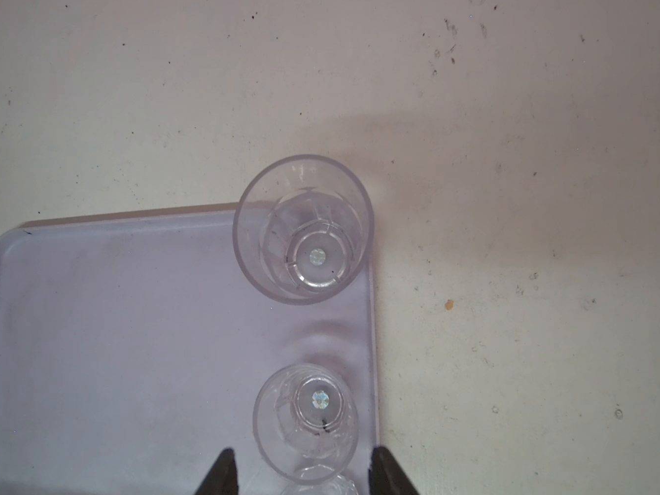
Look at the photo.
**Question:** If the tray @ (x=135, y=343) slid sideways at a constant speed, which way, left or right, would get it out of the photo sooner?
(A) right
(B) left
**Answer:** B

**Question:** Which way, left or right, should the tray @ (x=135, y=343) be pushed, as seen from the camera, to bring it to the middle of the picture?
(A) left
(B) right
**Answer:** B

